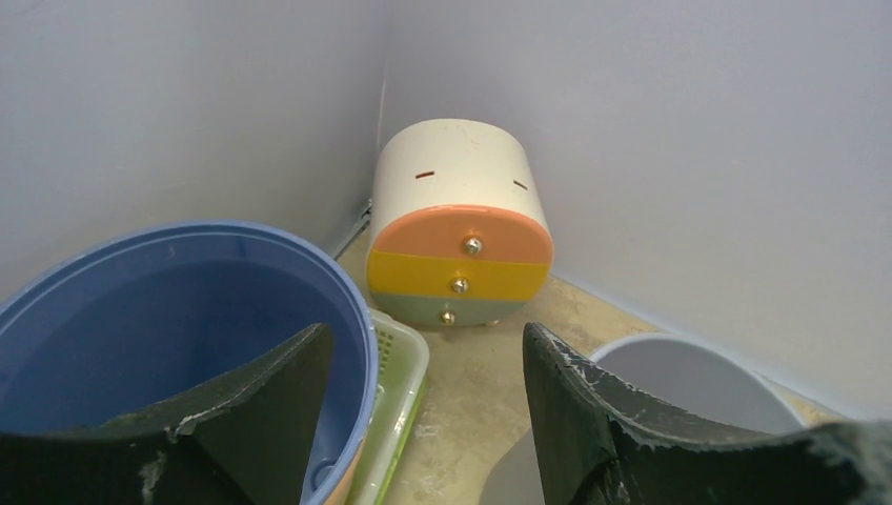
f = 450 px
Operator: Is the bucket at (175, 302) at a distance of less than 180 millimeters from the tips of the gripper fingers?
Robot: No.
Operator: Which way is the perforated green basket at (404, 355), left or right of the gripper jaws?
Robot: left
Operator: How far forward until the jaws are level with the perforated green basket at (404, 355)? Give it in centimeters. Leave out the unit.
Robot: 19.3
